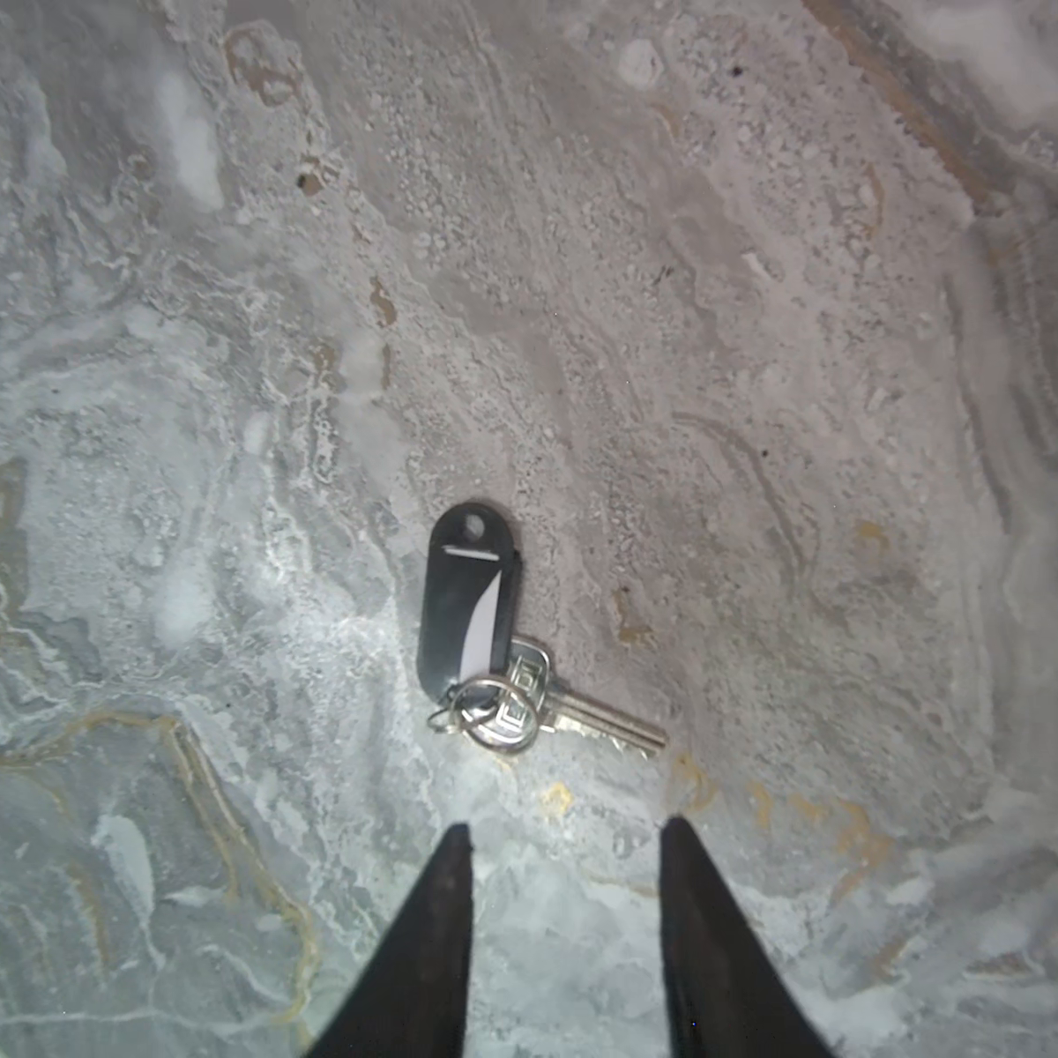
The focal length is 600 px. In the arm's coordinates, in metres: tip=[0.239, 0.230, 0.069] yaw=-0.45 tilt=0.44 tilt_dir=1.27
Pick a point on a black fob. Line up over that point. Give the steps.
Black fob: at (469, 596)
Going straight down, the gripper lands at: (573, 716)
Error right in the picture ≈ -0.027 m
Error up in the picture ≈ 0.029 m
Picture right, in the arm's axes = (cos(yaw), sin(yaw)) = (cos(-0.45), sin(-0.45)) = (0.900, -0.435)
Picture up, in the arm's axes = (-sin(yaw), cos(yaw)) = (0.435, 0.900)
Move = error right · picture right + error up · picture up = -0.027 · (0.900, -0.435) + 0.029 · (0.435, 0.900) = (-0.012, 0.038) m
Target = tip + move = (0.239, 0.230) + (-0.012, 0.038) = (0.227, 0.268) m
Distance to move = √((-0.012)² + 0.038²) = 0.040 m
Lined up already (within 0.02 m)? 0.040 ≥ 0.02, so no
